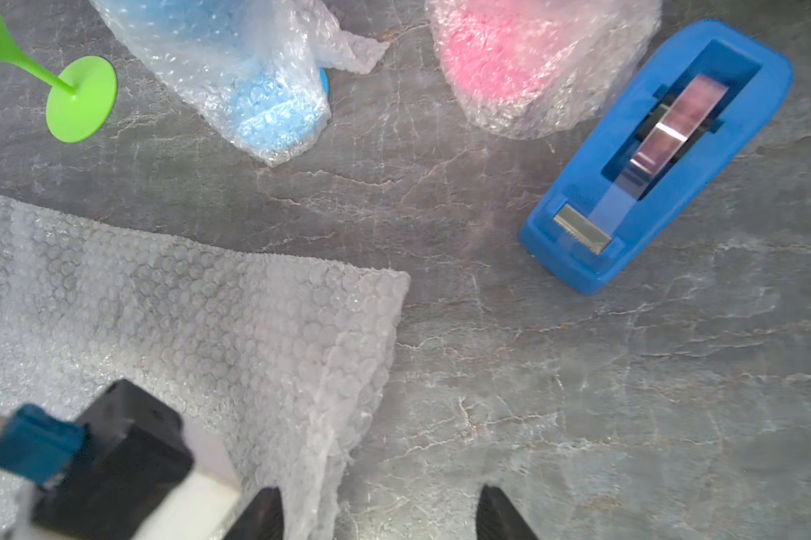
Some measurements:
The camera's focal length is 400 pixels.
If the blue tape dispenser swapped spots with whatever lies at the centre of the frame, would the blue tape dispenser head right or left? Answer: Left
Would you need to add to the blue tape dispenser's x-coordinate to reach the centre's x? Answer: No
